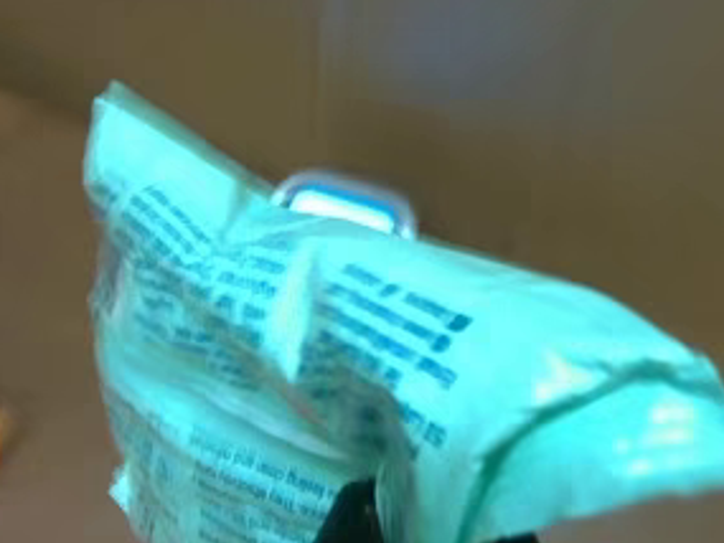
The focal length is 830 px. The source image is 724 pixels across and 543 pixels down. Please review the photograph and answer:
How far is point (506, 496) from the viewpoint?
78 mm

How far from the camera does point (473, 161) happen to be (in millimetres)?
523

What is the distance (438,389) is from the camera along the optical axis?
0.083 metres

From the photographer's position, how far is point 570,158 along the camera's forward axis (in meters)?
0.486

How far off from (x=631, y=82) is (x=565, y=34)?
4.5cm

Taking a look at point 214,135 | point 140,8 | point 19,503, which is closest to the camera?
point 19,503

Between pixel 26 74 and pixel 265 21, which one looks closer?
pixel 265 21

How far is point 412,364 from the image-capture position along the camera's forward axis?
86 millimetres

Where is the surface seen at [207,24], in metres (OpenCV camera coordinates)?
(-0.097, -0.158, 0.528)

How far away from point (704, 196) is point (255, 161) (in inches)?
12.61

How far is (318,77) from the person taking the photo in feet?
1.718

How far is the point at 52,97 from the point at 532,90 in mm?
386

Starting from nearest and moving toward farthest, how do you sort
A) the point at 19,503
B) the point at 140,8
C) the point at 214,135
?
the point at 19,503, the point at 140,8, the point at 214,135

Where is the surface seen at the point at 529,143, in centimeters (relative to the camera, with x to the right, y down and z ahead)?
(10.3, -7.8, 49.1)

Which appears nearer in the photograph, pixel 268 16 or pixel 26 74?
pixel 268 16

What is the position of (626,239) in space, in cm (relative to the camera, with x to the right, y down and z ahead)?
(17.2, -2.0, 52.0)

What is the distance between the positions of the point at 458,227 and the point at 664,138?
172 millimetres

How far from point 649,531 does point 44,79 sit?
1.761ft

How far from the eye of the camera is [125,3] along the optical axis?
0.545 metres

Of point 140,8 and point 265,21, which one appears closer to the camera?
point 265,21

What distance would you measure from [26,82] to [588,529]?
1.710ft

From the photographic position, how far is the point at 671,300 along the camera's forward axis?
1.787 feet

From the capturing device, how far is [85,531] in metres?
0.469
